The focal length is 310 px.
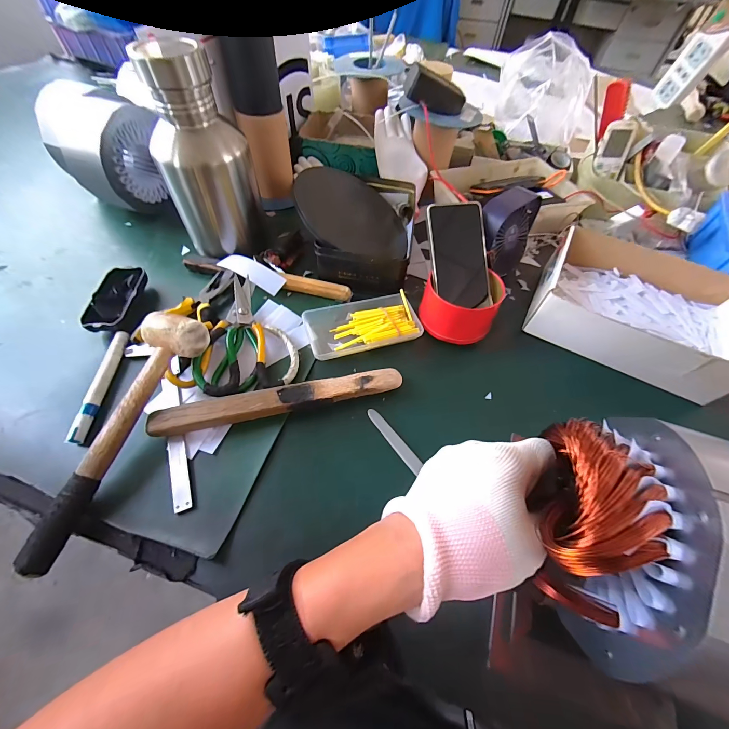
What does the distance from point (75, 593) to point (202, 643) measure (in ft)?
3.799

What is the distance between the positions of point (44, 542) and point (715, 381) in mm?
698

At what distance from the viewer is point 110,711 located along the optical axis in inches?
5.41

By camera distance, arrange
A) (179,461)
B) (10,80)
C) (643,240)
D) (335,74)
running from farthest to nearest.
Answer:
(10,80) > (335,74) > (643,240) > (179,461)

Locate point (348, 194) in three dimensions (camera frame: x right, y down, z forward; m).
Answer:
(-0.026, -0.267, 0.496)

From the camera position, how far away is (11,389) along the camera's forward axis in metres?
0.364

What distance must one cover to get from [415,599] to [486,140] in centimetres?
83.2

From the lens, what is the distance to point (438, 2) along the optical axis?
191.0 cm

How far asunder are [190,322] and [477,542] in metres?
0.339

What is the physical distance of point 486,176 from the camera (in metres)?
0.625

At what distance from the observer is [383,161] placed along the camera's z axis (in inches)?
23.45

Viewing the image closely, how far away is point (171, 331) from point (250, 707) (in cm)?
31.2

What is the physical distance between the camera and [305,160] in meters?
0.637

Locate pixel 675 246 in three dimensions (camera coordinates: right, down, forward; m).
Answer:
(0.555, -0.211, 0.561)

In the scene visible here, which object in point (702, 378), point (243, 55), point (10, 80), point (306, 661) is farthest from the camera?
point (10, 80)

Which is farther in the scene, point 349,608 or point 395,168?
point 395,168

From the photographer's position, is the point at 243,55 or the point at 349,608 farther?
the point at 243,55

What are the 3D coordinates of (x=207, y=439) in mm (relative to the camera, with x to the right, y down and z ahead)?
(-171, 82, 344)

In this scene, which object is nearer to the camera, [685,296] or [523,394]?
[523,394]

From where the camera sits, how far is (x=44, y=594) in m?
0.842

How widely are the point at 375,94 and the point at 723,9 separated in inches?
24.16

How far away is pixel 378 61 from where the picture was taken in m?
0.680

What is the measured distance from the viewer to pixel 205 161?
1.351ft
